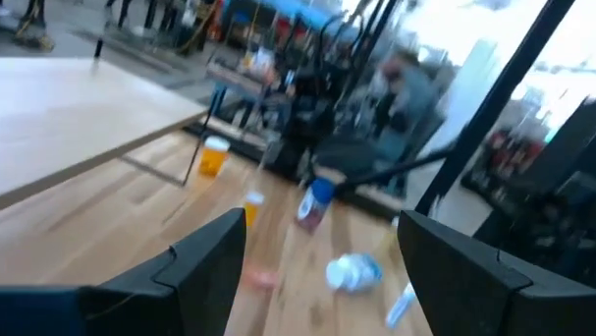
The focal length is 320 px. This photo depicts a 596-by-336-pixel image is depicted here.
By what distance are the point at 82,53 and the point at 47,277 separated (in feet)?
12.560

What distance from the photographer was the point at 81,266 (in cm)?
34.0

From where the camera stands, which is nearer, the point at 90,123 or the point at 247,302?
the point at 90,123

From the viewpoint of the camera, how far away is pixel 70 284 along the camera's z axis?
0.317m

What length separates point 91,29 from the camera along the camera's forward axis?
412.8 centimetres

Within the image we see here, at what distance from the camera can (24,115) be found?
10.87 inches

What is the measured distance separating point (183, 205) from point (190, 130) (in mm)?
323

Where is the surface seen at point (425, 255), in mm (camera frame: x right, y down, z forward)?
(36, 25, 88)

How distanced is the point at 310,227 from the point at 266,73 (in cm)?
161.9

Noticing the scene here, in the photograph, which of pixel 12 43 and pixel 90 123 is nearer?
pixel 90 123

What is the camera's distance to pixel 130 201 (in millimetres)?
465

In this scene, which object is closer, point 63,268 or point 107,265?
point 63,268

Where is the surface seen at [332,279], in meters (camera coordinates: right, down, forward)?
(0.053, 0.172, 0.489)

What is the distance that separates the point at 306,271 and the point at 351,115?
31.0 centimetres

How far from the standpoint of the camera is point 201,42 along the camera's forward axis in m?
4.993

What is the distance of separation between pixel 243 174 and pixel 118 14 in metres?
5.678

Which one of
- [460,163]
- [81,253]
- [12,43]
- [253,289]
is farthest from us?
[12,43]

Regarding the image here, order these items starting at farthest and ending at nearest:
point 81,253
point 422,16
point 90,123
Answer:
point 422,16, point 81,253, point 90,123

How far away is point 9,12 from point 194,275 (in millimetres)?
4246

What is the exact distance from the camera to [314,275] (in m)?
0.494

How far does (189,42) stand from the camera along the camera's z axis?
5.026 metres

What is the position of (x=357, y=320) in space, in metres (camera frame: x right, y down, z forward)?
(0.085, 0.215, 0.445)

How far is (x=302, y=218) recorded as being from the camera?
605 mm
